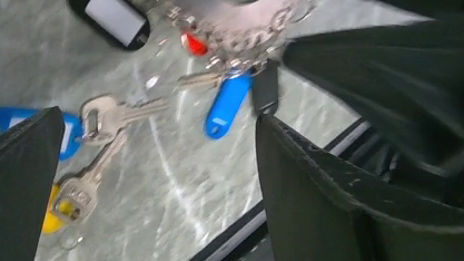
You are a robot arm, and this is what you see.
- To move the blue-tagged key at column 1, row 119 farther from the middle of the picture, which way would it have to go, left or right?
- Left
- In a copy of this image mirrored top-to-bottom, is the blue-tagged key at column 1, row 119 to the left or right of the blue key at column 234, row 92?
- Left
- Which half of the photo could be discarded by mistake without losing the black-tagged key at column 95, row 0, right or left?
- Right
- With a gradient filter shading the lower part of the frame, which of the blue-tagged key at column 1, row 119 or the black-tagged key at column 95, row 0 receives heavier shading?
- The blue-tagged key
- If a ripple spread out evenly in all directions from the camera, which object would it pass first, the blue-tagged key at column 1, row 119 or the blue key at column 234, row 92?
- The blue-tagged key
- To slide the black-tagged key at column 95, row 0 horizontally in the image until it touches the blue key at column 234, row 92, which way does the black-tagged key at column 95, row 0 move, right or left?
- Right
